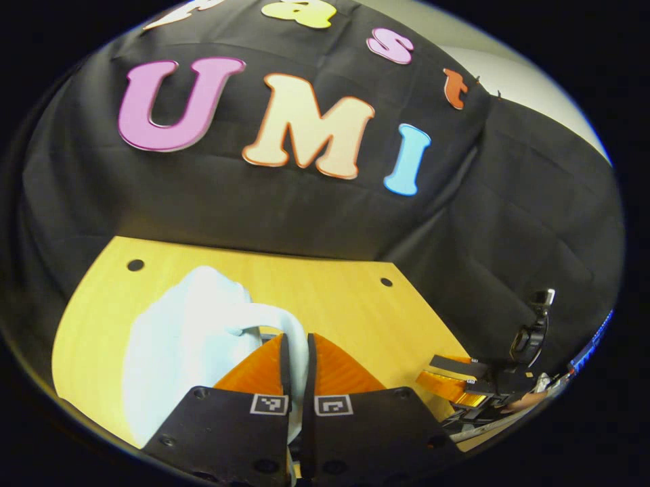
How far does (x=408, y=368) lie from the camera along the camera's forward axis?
438mm

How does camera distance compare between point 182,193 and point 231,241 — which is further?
point 231,241

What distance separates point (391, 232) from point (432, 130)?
491 millimetres

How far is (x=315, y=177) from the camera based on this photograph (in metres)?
0.57

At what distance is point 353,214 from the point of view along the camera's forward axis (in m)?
0.71

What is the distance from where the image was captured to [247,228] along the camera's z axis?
0.61 m

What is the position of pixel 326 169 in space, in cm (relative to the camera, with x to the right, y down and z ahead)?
(0.6, -23.5, 57.3)

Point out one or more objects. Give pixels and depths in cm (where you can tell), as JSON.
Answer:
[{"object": "suitcase lid", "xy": [188, 338]}, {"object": "wooden table", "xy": [337, 297], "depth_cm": 62.0}]

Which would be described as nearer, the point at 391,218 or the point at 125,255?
the point at 125,255

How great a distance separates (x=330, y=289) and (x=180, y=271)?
440 mm

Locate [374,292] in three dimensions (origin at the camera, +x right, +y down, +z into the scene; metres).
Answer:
(0.171, 0.187, 0.703)

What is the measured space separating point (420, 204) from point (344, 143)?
1.416 ft

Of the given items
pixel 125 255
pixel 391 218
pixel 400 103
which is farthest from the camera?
pixel 391 218

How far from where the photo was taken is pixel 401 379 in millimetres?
405

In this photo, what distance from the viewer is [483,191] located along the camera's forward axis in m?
0.80

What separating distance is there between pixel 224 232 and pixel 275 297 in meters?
0.27

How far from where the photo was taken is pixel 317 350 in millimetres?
110

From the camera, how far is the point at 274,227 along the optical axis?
64.1 cm
